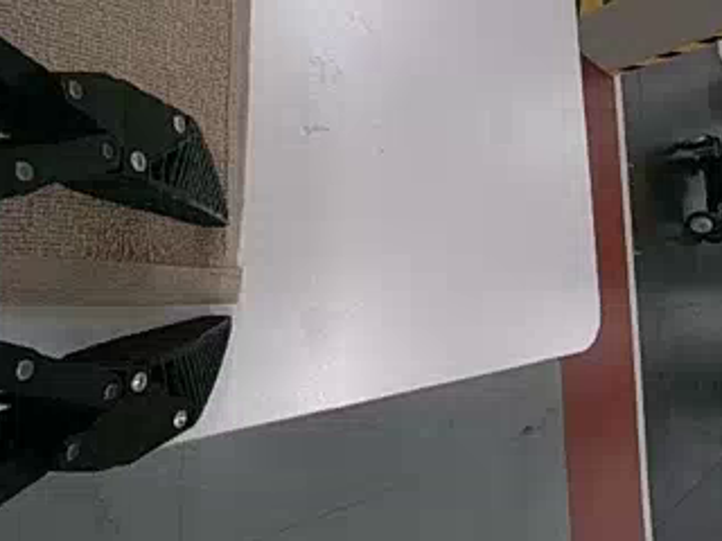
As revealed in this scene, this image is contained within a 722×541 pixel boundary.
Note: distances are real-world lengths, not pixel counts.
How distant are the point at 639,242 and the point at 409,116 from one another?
3.012m

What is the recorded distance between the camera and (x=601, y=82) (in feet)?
8.442

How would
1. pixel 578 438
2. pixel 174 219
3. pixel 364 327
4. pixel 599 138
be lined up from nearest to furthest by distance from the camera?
pixel 174 219 → pixel 364 327 → pixel 578 438 → pixel 599 138

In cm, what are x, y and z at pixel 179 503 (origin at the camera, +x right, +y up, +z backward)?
(-34.4, -44.6, -95.8)

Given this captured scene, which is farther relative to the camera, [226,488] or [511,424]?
[511,424]

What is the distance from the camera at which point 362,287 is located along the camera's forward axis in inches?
10.29

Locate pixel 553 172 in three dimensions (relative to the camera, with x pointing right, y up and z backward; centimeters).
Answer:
(16.4, 8.3, -40.4)

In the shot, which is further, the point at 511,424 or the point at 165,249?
the point at 511,424

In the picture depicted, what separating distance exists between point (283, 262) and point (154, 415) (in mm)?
88

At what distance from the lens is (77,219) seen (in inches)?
7.21

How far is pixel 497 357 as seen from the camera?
33.4 cm

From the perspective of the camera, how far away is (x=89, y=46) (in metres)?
0.184

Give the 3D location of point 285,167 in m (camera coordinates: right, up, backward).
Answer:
(-0.036, 0.049, -0.237)

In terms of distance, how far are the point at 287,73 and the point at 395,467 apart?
4.145 feet

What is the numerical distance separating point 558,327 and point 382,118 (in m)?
0.229

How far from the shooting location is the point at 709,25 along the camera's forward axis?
2110 millimetres

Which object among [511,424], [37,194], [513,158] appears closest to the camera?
[37,194]

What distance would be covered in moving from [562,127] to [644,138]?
3.162 meters

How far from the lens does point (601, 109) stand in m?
2.551

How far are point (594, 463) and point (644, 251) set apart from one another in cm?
138.7

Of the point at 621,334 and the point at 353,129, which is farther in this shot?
the point at 621,334

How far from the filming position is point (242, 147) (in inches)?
8.73

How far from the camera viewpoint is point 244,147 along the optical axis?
0.223 metres
